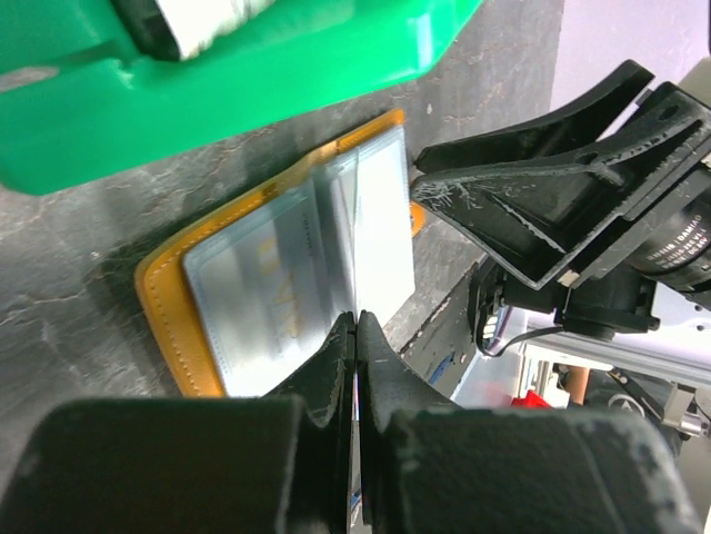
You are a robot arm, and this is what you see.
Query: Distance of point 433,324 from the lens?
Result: 13.5 in.
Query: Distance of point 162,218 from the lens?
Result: 4.7 in.
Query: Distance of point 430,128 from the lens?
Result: 10.5 in.
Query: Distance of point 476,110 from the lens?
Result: 13.3 in.
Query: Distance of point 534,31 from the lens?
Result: 18.3 in.
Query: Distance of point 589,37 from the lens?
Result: 23.7 in.
